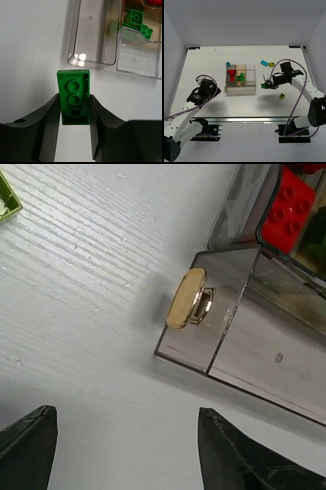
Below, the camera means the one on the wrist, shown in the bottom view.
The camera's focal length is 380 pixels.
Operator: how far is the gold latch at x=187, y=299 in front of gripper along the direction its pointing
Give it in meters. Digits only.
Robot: 0.096
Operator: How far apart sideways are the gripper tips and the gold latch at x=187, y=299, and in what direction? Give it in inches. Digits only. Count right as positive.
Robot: 1.3
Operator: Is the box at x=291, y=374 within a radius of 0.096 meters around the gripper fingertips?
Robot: nope
